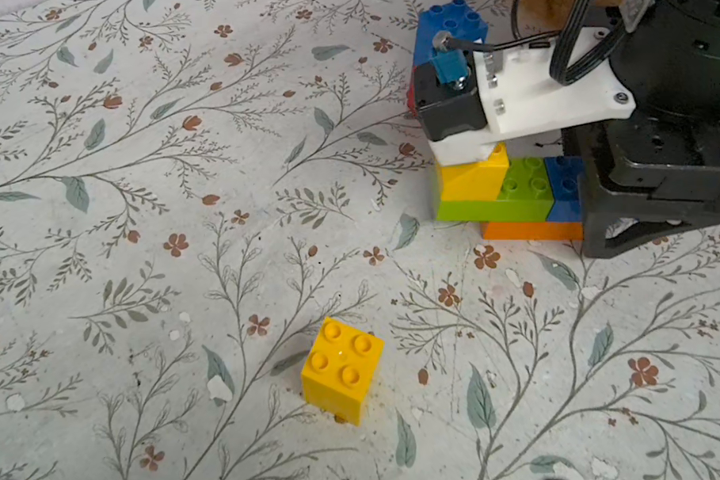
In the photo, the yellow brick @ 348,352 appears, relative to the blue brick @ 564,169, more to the left.
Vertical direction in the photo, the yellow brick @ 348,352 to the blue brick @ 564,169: up.
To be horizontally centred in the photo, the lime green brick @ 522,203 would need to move left.
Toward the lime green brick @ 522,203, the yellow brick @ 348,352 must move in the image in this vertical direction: up.
